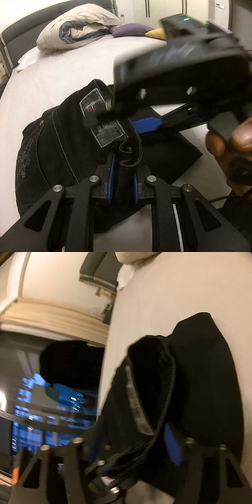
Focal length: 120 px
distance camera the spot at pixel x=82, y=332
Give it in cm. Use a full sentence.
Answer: Seen from the camera, the spot at pixel x=82, y=332 lies at a depth of 152.7 centimeters.
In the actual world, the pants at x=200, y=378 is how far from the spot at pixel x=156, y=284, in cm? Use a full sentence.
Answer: The real-world distance between the pants at x=200, y=378 and the spot at pixel x=156, y=284 is approximately 47.5 centimeters.
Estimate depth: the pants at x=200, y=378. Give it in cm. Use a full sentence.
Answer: The pants at x=200, y=378 appears at a camera distance of 10.7 centimeters.
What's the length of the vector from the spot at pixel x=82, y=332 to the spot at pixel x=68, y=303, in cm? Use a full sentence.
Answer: The distance separating the spot at pixel x=82, y=332 and the spot at pixel x=68, y=303 is roughly 76.1 centimeters.
